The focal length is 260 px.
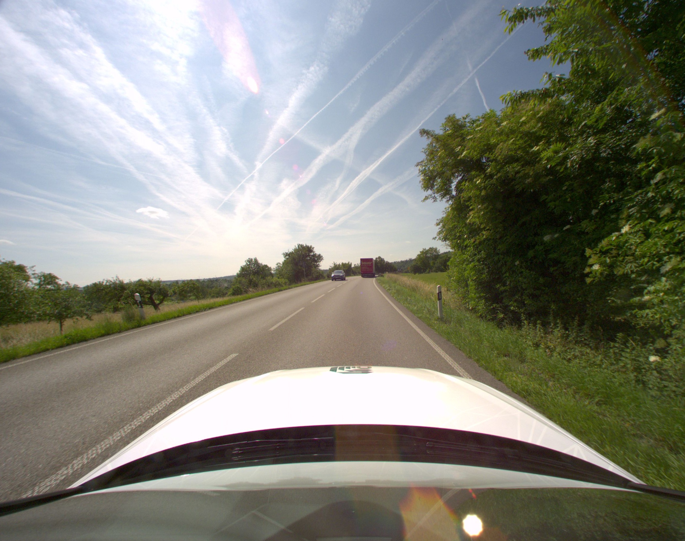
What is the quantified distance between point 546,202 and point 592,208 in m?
1.21

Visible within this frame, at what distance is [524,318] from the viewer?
22.8ft

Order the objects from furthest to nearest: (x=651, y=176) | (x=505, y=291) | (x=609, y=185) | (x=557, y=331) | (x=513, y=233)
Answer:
(x=505, y=291)
(x=513, y=233)
(x=557, y=331)
(x=609, y=185)
(x=651, y=176)

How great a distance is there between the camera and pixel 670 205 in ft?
10.9

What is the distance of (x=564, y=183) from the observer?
5381 mm

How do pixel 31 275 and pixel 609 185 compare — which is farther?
pixel 31 275

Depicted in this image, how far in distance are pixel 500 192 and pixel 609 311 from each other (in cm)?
324

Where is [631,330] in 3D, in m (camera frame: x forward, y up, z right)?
(4.41, -1.05, 4.89)

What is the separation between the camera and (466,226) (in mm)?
7748

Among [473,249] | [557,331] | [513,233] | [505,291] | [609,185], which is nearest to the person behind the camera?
[609,185]

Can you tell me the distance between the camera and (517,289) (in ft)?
23.5

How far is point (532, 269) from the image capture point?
6726mm

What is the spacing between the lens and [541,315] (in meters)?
6.63

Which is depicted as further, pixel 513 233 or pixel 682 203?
pixel 513 233

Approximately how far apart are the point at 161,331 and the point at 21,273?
63.0 feet

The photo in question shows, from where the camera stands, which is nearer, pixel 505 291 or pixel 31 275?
pixel 505 291

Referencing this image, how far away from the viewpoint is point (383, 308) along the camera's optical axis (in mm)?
10072

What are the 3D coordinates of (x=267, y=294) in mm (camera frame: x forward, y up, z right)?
(17752, -1758, -5499)

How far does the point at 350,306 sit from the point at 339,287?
1247cm

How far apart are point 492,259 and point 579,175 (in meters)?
3.00

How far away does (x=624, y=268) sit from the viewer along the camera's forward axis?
3944mm

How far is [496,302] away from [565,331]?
2353 millimetres

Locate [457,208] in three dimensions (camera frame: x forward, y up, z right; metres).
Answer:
(8.78, 2.03, 3.78)
